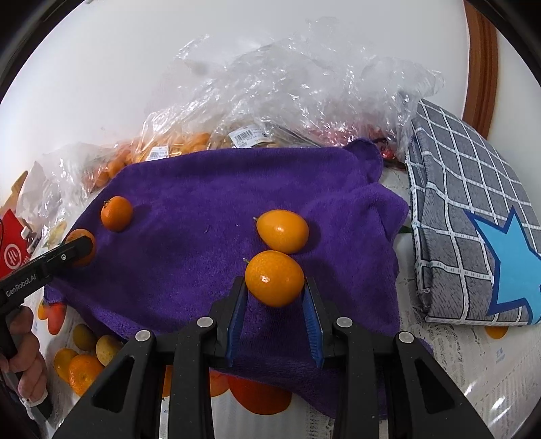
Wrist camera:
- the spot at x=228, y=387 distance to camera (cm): 10
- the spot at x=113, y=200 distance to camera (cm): 19
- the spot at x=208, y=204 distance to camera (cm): 21
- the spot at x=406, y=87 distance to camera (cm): 15
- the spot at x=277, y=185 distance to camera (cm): 22
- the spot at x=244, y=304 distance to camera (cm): 10
